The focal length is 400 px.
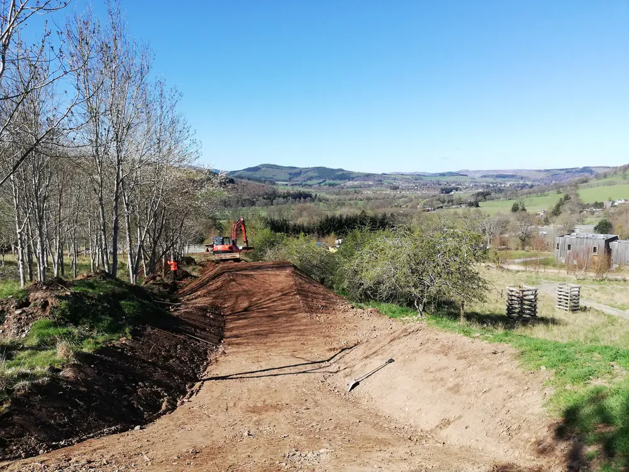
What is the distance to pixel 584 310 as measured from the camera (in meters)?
21.9

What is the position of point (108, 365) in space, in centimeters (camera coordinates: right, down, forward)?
(-355, 224, 694)

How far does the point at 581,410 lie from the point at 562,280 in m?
35.6

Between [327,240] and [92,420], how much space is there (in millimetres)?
42449

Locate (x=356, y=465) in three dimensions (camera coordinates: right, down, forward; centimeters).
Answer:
(50, 276, 484)

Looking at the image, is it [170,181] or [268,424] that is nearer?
[268,424]

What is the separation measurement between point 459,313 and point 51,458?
15.3 m

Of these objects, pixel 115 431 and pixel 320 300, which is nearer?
pixel 115 431

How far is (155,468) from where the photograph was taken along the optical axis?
4.57 metres

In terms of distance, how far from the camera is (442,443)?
5.69 metres

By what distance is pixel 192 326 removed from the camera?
1136 cm

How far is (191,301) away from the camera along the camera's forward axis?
15.2m

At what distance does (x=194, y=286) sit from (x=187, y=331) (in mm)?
7618

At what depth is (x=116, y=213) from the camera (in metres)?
14.1

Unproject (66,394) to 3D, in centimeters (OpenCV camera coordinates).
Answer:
(-352, 225, 572)

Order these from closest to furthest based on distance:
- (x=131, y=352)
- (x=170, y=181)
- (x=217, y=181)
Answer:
(x=131, y=352), (x=170, y=181), (x=217, y=181)

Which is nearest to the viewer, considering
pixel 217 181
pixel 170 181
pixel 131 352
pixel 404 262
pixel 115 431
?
pixel 115 431

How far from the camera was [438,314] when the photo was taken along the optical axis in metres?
15.4

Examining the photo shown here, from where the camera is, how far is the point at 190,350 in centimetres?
950

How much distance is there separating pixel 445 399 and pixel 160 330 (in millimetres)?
6718

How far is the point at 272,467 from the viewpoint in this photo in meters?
4.81

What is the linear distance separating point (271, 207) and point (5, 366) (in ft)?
205
